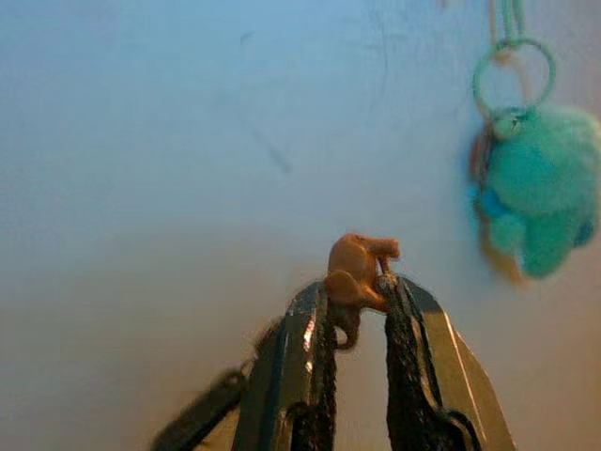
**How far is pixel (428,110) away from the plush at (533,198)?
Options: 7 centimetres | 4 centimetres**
7 centimetres

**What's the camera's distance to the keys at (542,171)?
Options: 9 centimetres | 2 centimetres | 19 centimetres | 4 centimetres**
19 centimetres

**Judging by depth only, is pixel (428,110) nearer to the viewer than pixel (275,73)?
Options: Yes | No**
No

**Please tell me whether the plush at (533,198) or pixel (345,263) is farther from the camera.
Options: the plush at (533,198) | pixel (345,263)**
the plush at (533,198)

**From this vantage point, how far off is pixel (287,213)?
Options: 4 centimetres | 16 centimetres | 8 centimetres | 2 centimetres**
16 centimetres

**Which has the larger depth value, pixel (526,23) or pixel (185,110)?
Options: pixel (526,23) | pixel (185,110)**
pixel (526,23)

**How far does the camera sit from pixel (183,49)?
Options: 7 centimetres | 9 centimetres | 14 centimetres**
14 centimetres

